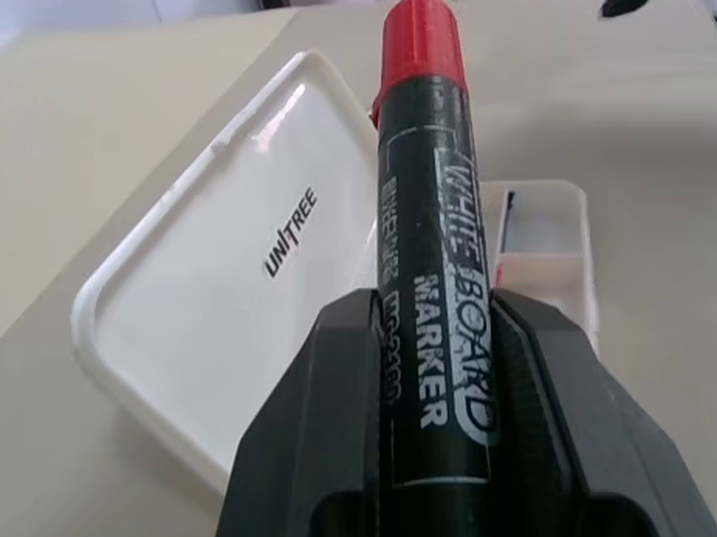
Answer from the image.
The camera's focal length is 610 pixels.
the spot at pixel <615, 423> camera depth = 61 mm.
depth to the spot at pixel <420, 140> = 113 mm.
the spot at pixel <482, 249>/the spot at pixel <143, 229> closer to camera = The spot at pixel <482, 249>.
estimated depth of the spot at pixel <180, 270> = 184 mm.
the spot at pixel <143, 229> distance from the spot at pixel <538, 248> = 184 mm.
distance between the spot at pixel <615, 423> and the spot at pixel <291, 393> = 34 mm.
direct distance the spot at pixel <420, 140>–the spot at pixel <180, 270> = 98 mm.
